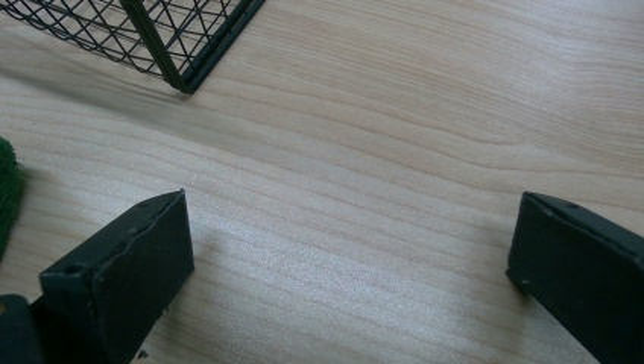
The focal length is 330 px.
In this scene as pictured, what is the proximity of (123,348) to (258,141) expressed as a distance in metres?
0.072

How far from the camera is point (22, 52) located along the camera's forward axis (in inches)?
5.33

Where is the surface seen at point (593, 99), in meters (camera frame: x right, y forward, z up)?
(0.102, 0.123, 0.031)

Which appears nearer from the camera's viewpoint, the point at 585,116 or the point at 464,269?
the point at 464,269

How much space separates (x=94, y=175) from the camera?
10.9cm

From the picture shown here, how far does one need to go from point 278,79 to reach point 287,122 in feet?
0.069

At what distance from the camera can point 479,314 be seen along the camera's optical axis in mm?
89

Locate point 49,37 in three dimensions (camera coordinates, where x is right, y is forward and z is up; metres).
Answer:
(-0.115, 0.139, 0.062)

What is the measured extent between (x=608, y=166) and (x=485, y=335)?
0.074m

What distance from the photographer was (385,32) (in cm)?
13.9

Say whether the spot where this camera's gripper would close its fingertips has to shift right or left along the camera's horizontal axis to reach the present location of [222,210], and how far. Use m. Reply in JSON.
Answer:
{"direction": "left", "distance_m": 0.040}

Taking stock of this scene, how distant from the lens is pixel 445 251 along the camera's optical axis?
3.81 inches

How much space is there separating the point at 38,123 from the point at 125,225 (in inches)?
3.43

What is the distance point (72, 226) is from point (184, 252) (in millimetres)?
49

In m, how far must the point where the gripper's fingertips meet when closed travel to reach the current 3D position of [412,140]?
0.032

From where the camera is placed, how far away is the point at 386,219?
10.1 centimetres

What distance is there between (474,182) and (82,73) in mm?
153

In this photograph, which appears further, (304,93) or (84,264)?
(304,93)

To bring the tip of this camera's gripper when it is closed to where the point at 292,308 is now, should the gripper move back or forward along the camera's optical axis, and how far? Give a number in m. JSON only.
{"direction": "back", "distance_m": 0.023}

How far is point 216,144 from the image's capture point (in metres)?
0.114

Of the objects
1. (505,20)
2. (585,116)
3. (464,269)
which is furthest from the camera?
(505,20)

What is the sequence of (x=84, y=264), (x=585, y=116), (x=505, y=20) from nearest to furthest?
1. (x=84, y=264)
2. (x=585, y=116)
3. (x=505, y=20)

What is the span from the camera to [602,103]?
0.399 feet

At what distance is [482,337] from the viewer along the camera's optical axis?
0.283 feet

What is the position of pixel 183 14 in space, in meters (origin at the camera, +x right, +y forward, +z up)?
(-0.060, 0.144, 0.074)

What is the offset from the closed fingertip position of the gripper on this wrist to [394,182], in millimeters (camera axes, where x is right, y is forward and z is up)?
(15, -5, 8)

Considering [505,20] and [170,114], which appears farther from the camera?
[505,20]
